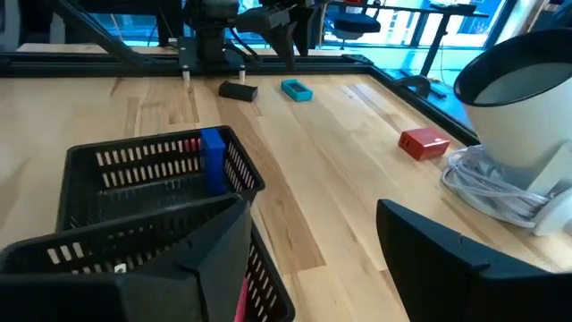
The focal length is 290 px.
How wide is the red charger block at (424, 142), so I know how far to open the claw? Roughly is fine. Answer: 0.07 meters
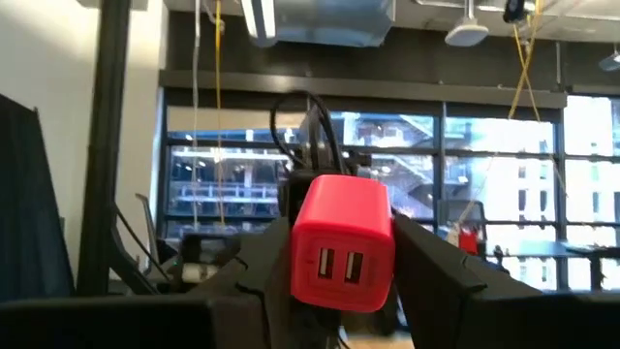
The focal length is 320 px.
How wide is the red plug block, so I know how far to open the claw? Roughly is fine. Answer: 0.03 meters
